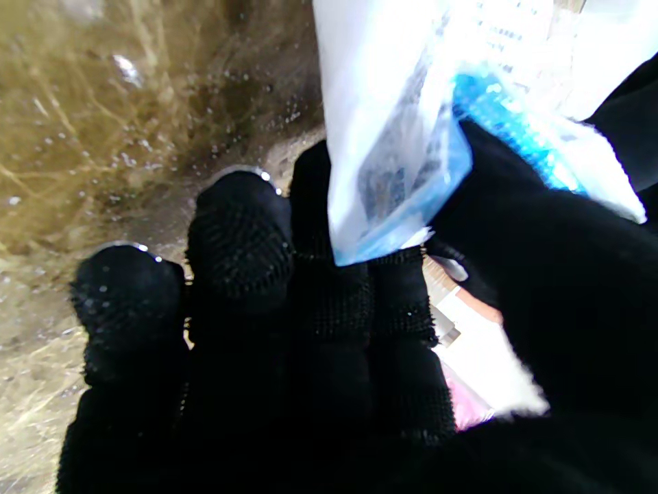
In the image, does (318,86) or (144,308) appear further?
(318,86)

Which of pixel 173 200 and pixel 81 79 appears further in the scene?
pixel 173 200

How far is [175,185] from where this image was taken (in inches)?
3.82

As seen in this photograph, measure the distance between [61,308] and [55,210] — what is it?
0.03m

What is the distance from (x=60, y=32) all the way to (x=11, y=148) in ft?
0.07

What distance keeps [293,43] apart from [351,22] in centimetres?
2.6

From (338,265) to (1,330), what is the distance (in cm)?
8.2

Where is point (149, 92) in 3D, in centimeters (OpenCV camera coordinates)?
(-3.8, -3.2, 7.8)

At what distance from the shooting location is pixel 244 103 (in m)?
0.10

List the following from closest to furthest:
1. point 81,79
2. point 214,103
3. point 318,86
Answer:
point 81,79
point 214,103
point 318,86

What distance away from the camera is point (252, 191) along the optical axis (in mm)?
75

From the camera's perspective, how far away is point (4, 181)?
69mm

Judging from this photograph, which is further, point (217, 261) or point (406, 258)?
point (406, 258)

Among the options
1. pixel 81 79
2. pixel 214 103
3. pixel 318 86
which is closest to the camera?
pixel 81 79

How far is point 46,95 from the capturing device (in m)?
0.07

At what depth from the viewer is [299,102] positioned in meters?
0.11

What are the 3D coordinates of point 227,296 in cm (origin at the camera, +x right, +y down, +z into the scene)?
(-2.1, 1.0, 7.7)

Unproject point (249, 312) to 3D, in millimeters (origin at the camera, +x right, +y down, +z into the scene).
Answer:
(-17, 14, 79)

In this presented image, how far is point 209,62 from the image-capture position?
83 millimetres

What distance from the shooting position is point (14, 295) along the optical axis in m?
0.08

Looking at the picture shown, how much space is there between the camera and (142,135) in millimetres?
82

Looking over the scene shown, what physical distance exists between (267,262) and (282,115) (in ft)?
0.17
